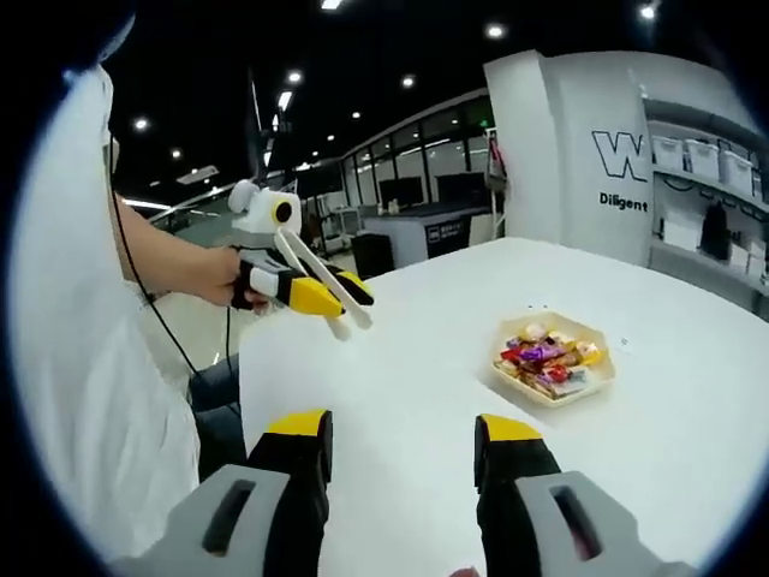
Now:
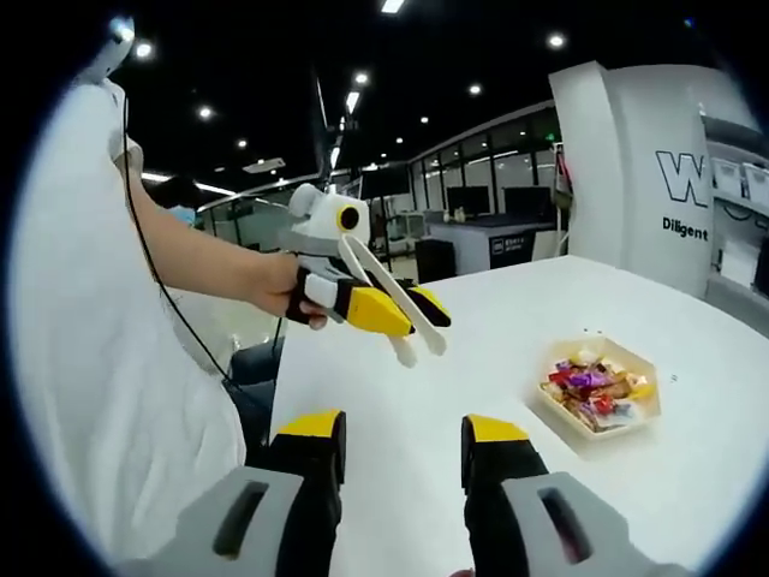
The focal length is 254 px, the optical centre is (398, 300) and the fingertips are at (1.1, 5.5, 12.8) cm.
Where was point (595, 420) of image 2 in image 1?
[552, 388]
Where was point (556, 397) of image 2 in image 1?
[511, 372]
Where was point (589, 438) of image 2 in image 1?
[548, 405]
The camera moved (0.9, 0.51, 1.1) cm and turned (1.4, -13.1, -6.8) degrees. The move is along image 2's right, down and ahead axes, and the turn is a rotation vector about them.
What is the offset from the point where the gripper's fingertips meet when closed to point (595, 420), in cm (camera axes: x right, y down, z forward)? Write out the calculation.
In image 1: (552, 388)
Lens distortion: too large to triangulate
Depth: about 20.7 cm
Right of the camera: about 23.2 cm
Down from the camera: about 14.1 cm
From the fingertips = (right, down, depth) - fingertips = (23.2, 14.1, 20.7) - (1.1, 5.5, 12.8) = (22.1, 8.6, 7.9) cm
Would the fingertips close on that exact spot? no
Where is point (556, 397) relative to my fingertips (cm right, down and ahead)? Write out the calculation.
In image 1: (511, 372)
Lens distortion: too large to triangulate
Depth: about 26.9 cm
Right of the camera: about 20.7 cm
Down from the camera: about 12.7 cm
From the fingertips = (right, down, depth) - fingertips = (20.7, 12.7, 26.9) - (1.1, 5.5, 12.8) = (19.6, 7.2, 14.1) cm
Would the fingertips close on that exact spot? no
